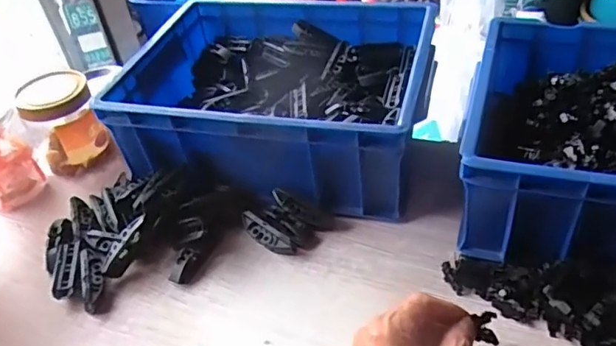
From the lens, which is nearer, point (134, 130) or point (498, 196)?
point (498, 196)

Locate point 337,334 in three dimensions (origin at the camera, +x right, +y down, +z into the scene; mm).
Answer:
(26, 143, 477)

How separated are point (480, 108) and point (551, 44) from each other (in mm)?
197

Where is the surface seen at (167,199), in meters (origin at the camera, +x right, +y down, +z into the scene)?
(-0.146, 0.027, 0.559)

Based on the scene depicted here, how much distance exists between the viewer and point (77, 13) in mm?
2020

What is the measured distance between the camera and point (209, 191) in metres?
0.577

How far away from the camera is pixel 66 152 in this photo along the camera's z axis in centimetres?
65.2

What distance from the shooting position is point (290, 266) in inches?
21.24

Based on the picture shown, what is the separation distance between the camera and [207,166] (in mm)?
575

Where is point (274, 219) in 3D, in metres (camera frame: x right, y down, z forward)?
(-0.035, 0.048, 0.565)

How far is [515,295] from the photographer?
47.5 centimetres

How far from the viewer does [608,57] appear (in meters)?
0.601

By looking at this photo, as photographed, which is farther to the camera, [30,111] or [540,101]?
[30,111]

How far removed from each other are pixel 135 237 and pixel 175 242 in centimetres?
4.0

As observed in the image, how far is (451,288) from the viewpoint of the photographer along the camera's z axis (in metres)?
0.493

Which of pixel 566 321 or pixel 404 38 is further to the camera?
pixel 404 38

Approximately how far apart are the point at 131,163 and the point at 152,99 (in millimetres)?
84

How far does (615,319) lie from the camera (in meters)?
0.439

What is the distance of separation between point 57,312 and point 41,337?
0.084 ft

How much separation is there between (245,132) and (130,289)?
0.642ft

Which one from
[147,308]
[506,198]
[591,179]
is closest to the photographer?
[591,179]

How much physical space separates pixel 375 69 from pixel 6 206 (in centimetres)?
47.5

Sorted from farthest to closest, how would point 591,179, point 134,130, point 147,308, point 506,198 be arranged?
1. point 134,130
2. point 147,308
3. point 506,198
4. point 591,179
